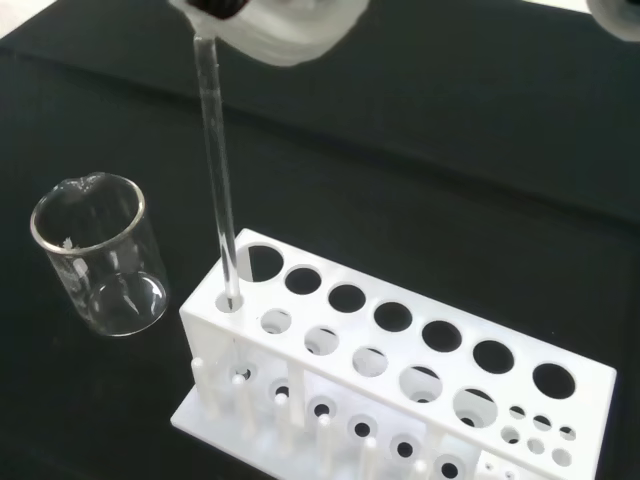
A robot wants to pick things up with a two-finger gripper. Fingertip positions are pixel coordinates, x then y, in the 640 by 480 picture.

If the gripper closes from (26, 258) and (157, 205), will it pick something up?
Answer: Yes

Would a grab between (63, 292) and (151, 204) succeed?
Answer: Yes

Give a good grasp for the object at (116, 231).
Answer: [[28, 265], [166, 216]]

